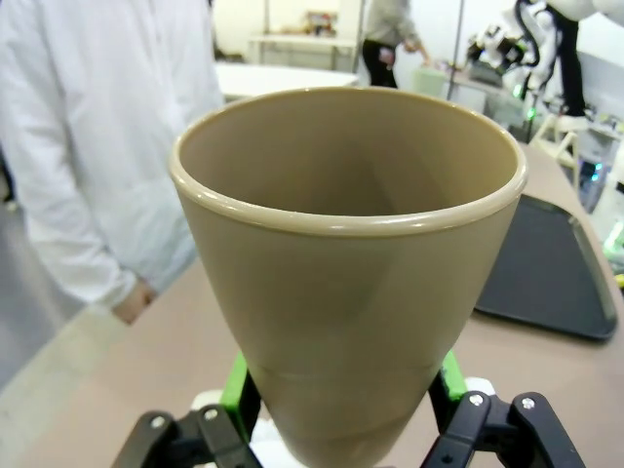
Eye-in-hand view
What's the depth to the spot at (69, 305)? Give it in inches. 57.0 inches.
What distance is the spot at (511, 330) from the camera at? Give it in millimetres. 351 millimetres.
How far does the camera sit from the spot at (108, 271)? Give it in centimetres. 52.2 centimetres.
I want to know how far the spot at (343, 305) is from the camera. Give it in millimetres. 61 millimetres.
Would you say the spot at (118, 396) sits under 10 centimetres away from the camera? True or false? False.
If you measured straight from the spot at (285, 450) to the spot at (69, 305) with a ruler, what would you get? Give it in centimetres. 169.8 centimetres.
